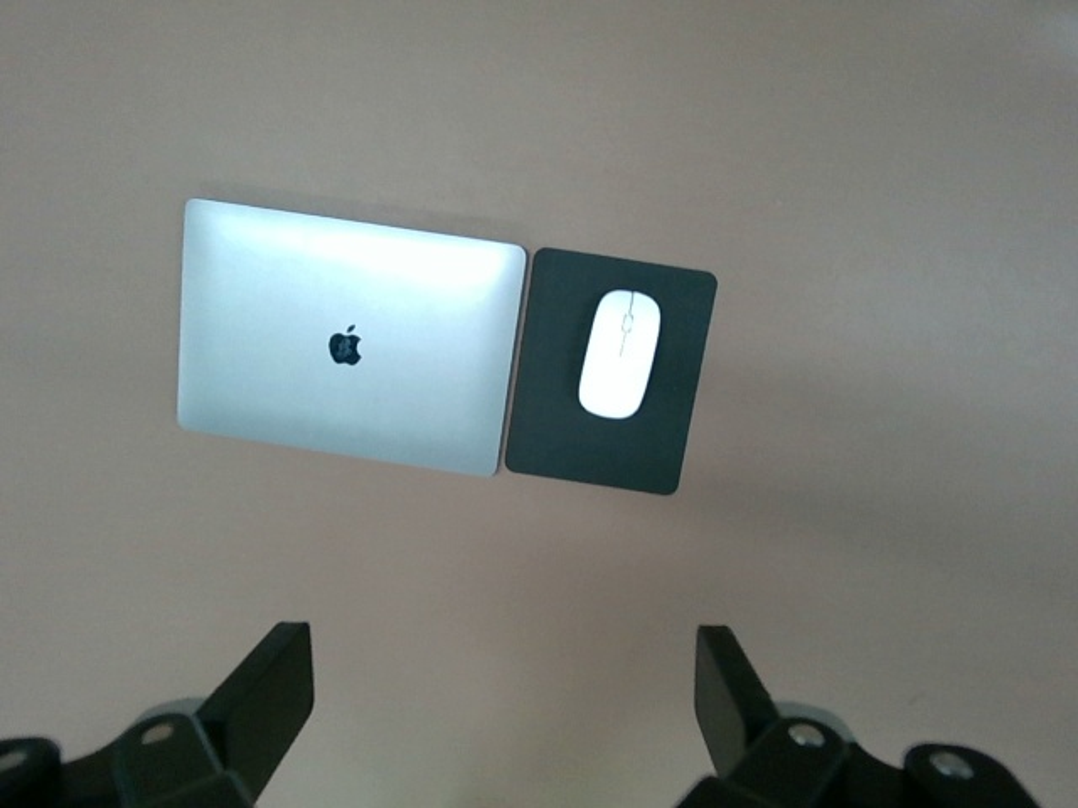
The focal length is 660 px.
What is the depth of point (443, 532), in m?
0.63
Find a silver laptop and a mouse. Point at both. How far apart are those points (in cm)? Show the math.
Silver laptop: pixel (346, 337), depth ~ 59.2 cm
Mouse: pixel (624, 340), depth ~ 57.8 cm
Offset across the image ~ 25.0 cm
Depth offset = 59.2 - 57.8 = 1.4 cm
Distance = sqrt(offset across the image**2 + depth offset**2) = sqrt(25.0**2 + 1.4**2) = 25.0 cm
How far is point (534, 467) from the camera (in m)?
0.61
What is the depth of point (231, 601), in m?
0.65
